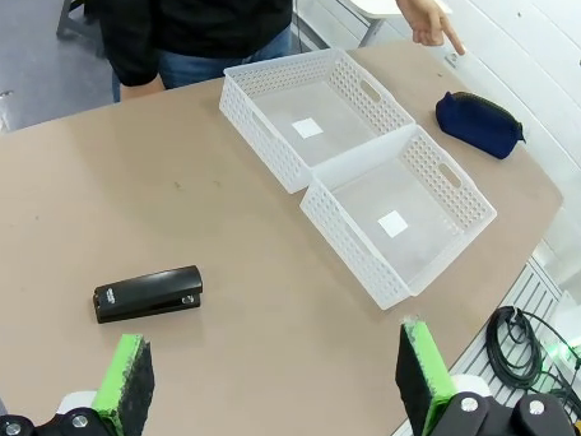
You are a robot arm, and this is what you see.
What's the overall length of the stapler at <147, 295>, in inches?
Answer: about 4.5 inches
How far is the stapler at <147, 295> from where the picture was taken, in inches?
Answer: about 18.3 inches
